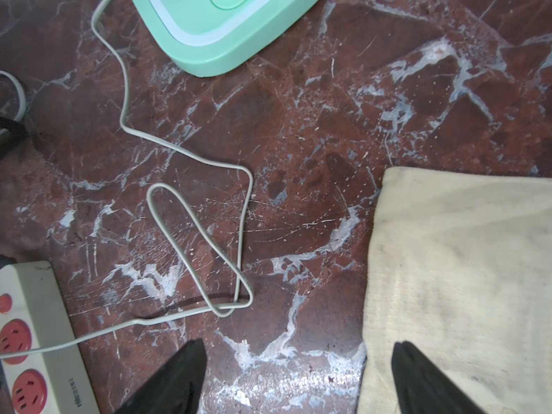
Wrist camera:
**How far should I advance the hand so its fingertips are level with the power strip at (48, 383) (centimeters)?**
6.1

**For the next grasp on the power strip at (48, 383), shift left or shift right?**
left

